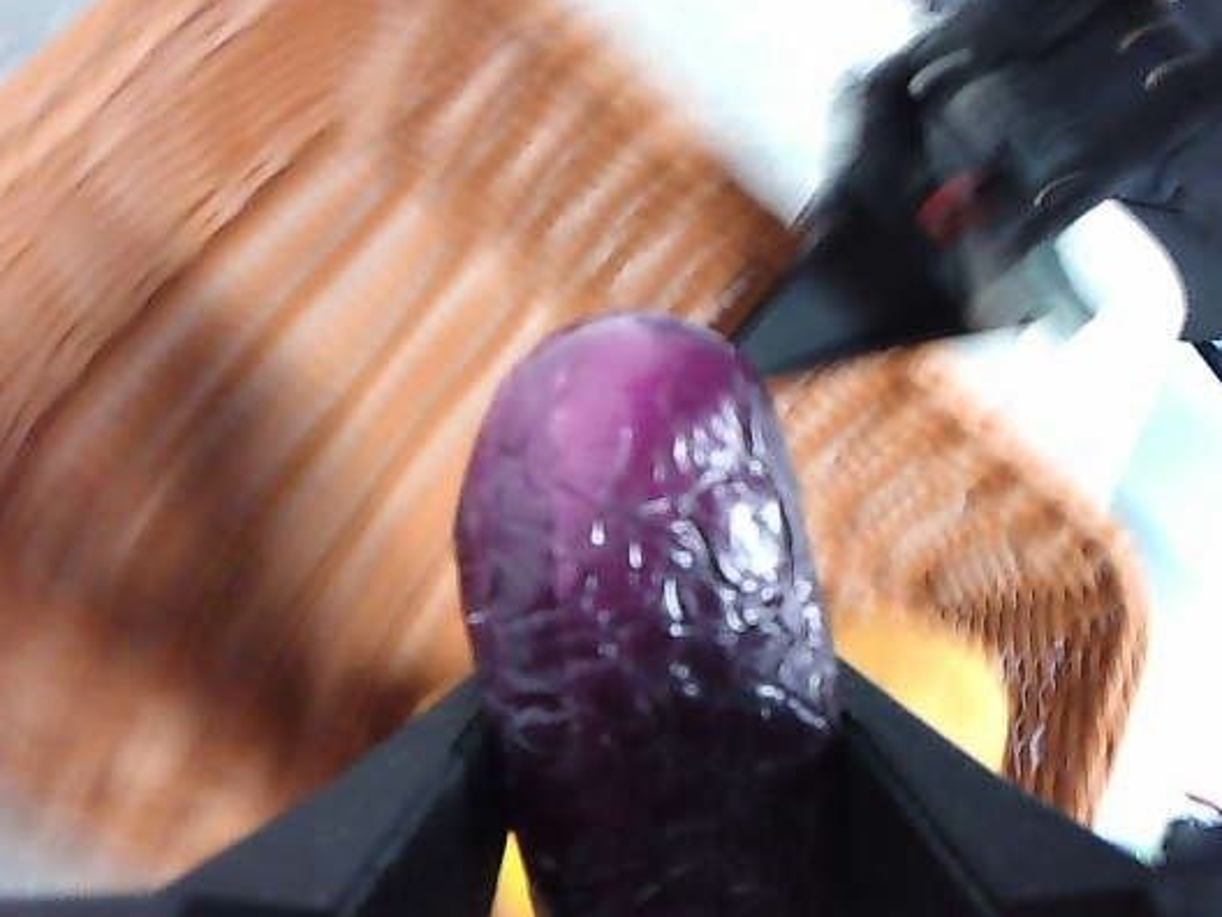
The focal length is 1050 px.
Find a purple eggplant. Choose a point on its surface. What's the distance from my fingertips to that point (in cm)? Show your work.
Where the fingertips would meet: at (664, 688), depth ≈ 13.3 cm
Purple eggplant: at (649, 612), depth ≈ 9.4 cm
Forward = object depth − fingertip depth = 9.4 − 13.3 = -3.9 cm
Right of the fingertips ≈ -0.1 cm
Down from the fingertips ≈ -1.5 cm
Total distance = √(forward² + right² + down²) = √((-3.9)² + (-0.1)² + (-1.5)²) = 4.2 cm
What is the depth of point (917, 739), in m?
0.100
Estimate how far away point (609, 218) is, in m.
0.310
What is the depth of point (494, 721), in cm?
10.2
